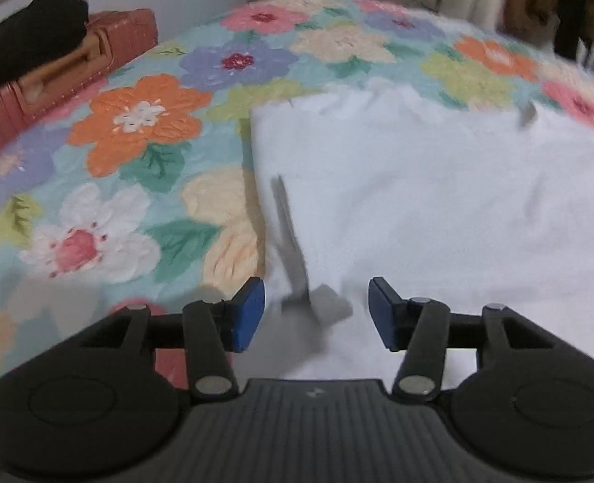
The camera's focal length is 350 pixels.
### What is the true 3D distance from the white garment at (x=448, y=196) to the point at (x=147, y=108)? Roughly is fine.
31 centimeters

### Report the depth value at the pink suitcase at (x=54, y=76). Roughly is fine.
37 centimeters

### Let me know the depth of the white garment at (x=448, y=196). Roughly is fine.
24 centimeters

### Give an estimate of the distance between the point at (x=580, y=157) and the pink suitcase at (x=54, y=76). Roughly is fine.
69 centimeters

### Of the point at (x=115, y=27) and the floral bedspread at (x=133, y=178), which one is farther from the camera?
the point at (x=115, y=27)

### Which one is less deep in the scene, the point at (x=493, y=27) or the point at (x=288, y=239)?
the point at (x=288, y=239)

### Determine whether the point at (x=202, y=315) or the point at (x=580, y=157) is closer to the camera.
the point at (x=202, y=315)

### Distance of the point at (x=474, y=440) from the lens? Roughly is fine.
5 centimeters

